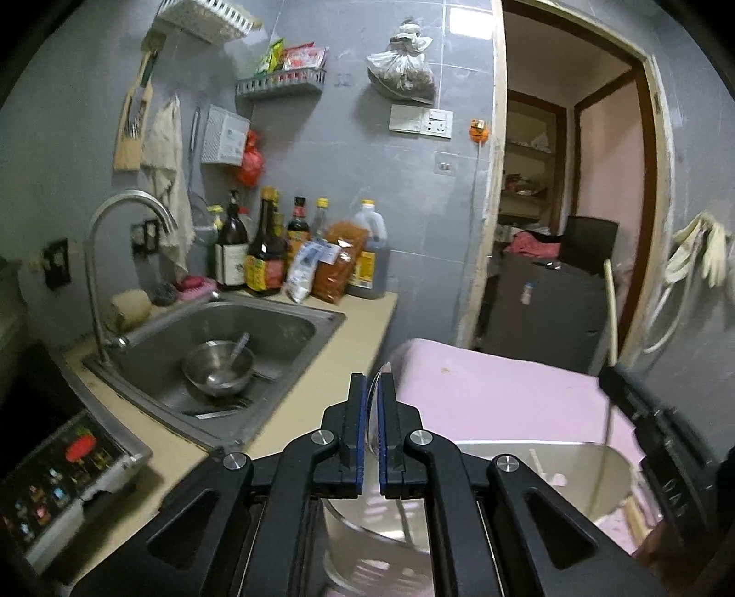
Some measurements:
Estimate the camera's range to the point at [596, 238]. 106.5 cm.
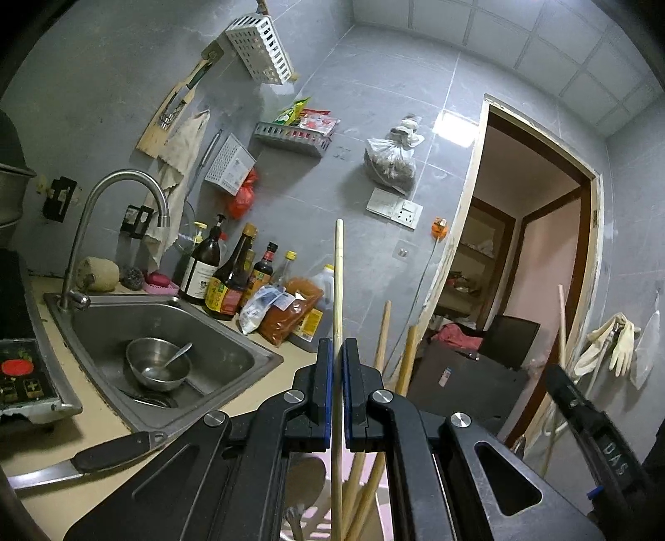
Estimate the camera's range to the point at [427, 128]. 78.4 cm.
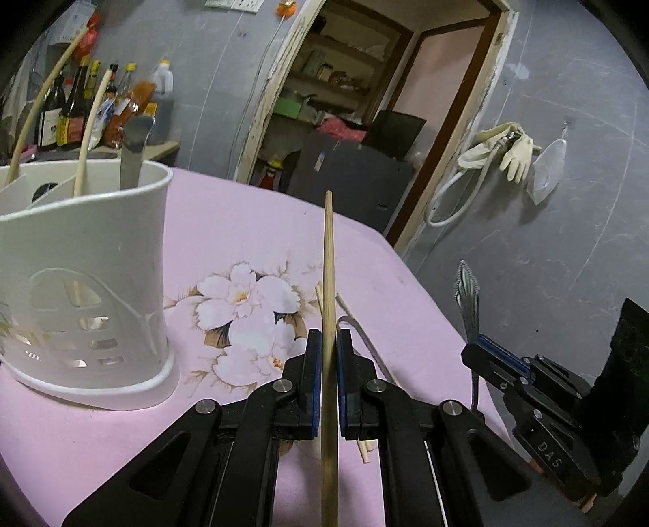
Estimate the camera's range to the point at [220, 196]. 35.6 cm.
